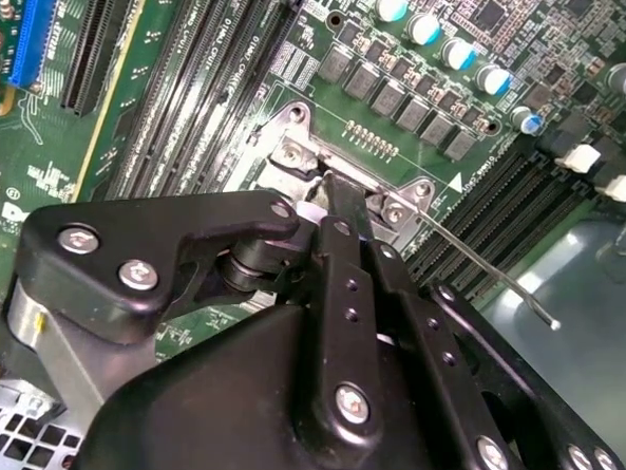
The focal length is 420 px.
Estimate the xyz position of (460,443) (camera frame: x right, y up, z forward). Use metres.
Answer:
(0.024, -0.034, 0.068)

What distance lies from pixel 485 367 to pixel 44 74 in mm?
167

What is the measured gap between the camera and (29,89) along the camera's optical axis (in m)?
0.143

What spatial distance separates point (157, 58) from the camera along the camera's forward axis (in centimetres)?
13.3

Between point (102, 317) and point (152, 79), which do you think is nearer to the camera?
point (102, 317)

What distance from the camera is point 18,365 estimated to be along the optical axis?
0.267 feet

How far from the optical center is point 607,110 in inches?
5.68

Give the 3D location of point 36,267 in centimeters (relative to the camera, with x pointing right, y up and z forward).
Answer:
(-4.5, -0.5, 6.7)

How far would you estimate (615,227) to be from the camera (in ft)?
0.520

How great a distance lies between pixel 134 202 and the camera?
0.088 m

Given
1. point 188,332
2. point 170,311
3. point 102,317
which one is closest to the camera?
point 102,317

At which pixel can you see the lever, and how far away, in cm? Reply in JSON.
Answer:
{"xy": [488, 269], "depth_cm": 17.6}

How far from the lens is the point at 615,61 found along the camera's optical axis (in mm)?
136

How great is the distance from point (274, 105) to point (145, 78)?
43 millimetres

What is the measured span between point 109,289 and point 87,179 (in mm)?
78

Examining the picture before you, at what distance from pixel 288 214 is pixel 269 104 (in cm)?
4.9

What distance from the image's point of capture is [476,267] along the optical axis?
0.180m

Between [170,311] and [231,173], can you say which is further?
[231,173]
